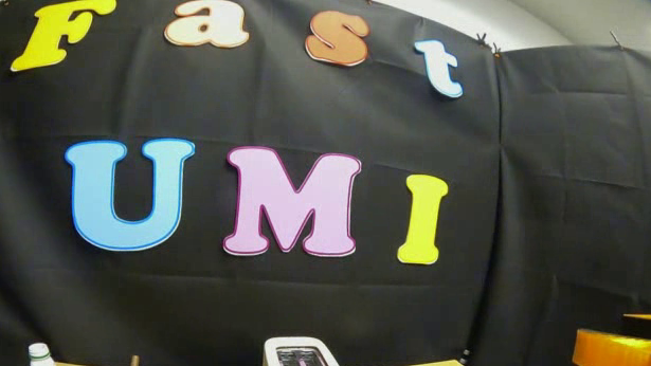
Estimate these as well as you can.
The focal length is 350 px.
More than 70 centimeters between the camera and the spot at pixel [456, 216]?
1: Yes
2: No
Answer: 1: Yes
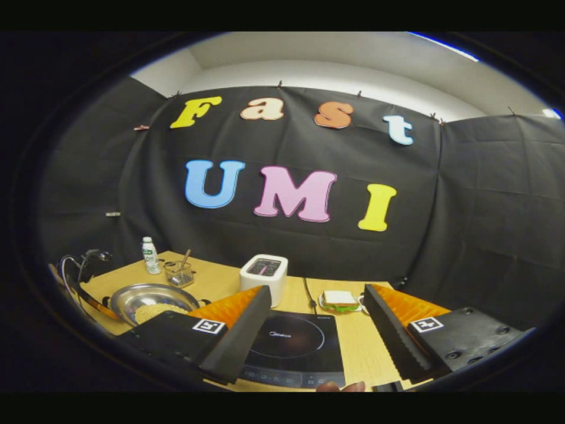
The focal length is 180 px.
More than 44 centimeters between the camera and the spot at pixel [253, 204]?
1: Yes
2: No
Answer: 1: Yes
